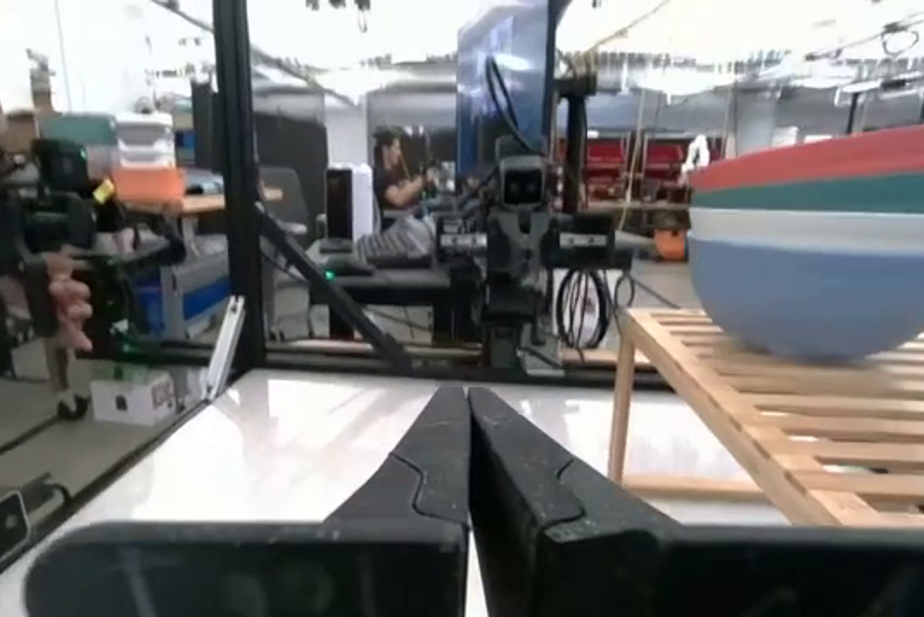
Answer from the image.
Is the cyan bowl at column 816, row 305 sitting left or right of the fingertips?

It's right for the cyan bowl at column 816, row 305.

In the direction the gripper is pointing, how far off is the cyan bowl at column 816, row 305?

0.206m from the fingertips.

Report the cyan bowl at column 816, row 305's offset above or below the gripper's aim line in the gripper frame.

Move the gripper 0.052m down.

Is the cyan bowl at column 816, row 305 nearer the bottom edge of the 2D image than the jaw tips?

No.

